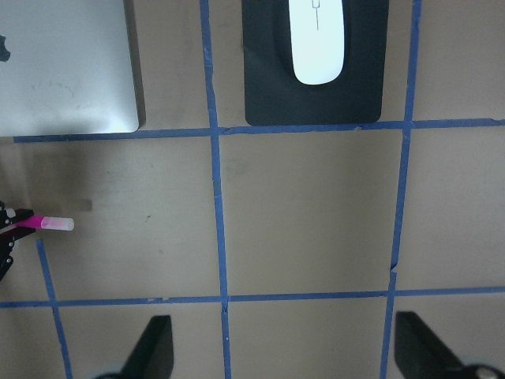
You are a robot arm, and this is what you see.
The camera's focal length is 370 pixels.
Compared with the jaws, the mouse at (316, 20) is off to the right.
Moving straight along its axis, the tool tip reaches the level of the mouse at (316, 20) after 259mm.
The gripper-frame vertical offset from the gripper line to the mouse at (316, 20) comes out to 213mm up.
